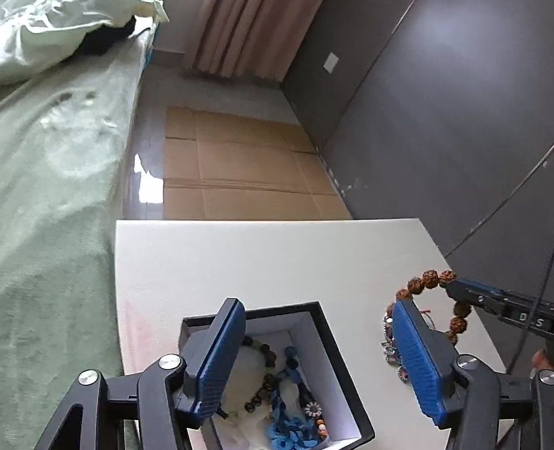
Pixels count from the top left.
Pixel 421,273 is it farther from camera than pixel 234,200?
[A] Yes
[B] No
B
Is pixel 499,344 nearer than 40 centimetres to the camera or not?
[A] Yes
[B] No
B
In this picture, how far from the camera is pixel 333,300?
[A] 30 centimetres
[B] 46 centimetres
A
Based on this photo, what's the distance between pixel 145,193 and pixel 499,344?
[A] 220 centimetres
[B] 110 centimetres
B
distance from camera to pixel 75,224?
[A] 85 centimetres
[B] 45 centimetres
[C] 24 centimetres
C
Tell me the distance from the viewpoint to pixel 145,193.
[A] 125 centimetres
[B] 41 centimetres
[C] 59 centimetres
[D] 86 centimetres
D
Judging from the image, how far is pixel 75,224 from pixel 234,200?
[A] 39 centimetres
[B] 11 centimetres
[C] 73 centimetres
[D] 21 centimetres
C
what is distance of pixel 345,426 to the camera
[A] 18 centimetres
[B] 8 centimetres
A
